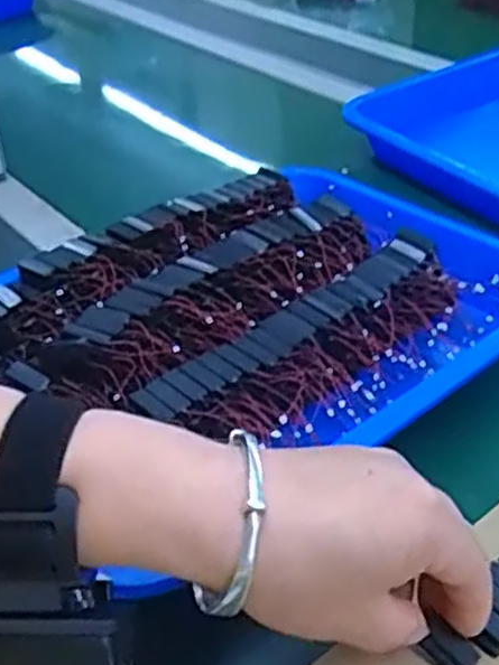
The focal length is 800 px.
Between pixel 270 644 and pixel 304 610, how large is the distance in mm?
87

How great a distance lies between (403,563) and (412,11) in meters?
1.418

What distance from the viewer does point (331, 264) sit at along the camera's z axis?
0.512 meters

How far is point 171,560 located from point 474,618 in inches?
4.97

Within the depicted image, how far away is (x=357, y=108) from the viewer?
2.509 feet

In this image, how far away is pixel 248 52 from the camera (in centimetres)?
144.8

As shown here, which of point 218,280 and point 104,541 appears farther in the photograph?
point 218,280

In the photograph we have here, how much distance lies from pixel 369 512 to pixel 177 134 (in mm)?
2735

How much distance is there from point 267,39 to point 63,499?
1293mm

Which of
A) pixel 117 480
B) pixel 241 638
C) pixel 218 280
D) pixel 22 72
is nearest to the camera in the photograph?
pixel 117 480

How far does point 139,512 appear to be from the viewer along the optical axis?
250 millimetres

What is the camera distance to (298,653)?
13.12 inches

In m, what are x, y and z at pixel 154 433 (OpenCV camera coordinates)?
(-0.032, 0.034, 0.268)

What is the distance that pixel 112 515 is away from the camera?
0.824 feet

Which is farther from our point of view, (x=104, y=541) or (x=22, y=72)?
(x=22, y=72)

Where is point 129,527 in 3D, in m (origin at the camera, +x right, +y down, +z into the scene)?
(-0.038, 0.062, 0.253)

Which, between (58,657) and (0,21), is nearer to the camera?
(58,657)

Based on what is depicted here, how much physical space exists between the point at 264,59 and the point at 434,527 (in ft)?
4.290

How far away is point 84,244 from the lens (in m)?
0.514

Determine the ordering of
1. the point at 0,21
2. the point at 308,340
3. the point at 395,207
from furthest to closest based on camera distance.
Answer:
the point at 0,21 → the point at 395,207 → the point at 308,340

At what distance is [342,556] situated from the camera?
0.253 meters

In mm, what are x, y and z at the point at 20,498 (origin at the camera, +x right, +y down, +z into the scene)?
(-70, 51, 246)

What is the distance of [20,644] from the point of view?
270 mm
